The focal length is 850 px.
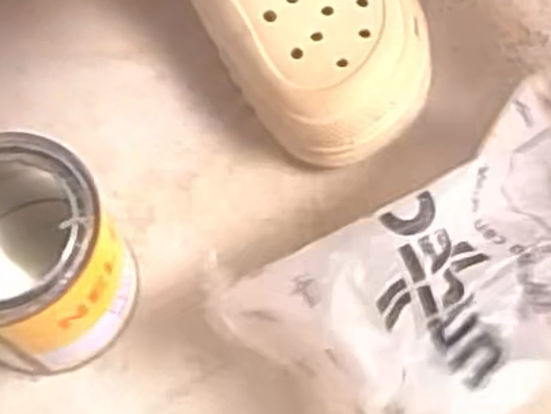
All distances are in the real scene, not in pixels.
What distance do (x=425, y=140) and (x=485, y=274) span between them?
0.133 metres

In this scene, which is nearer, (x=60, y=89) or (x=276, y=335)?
(x=276, y=335)

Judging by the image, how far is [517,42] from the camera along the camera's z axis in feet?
1.639

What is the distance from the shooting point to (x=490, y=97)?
48.7 centimetres

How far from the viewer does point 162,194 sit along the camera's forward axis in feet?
1.549

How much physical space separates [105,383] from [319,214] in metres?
0.137

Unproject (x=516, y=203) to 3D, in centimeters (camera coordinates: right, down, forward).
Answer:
(11.4, -0.2, 39.7)

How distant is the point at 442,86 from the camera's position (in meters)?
0.496

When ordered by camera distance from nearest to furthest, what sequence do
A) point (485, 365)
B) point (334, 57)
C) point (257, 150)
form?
1. point (485, 365)
2. point (334, 57)
3. point (257, 150)

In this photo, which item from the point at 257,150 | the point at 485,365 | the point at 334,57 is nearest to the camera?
the point at 485,365

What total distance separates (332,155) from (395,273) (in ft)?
0.367

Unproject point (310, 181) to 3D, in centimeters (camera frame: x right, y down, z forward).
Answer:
(2.0, -1.4, 47.2)

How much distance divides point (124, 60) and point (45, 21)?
0.057 meters

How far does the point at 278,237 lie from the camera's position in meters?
0.463

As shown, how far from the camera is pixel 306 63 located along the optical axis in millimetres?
436

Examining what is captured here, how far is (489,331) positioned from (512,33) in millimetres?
206

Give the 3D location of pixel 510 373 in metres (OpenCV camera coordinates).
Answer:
(0.107, 0.075, 0.389)

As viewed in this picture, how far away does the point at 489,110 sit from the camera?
485mm

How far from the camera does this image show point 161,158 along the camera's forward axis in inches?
18.86

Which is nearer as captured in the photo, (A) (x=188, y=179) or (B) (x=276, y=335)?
(B) (x=276, y=335)

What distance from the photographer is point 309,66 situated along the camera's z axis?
1.429ft
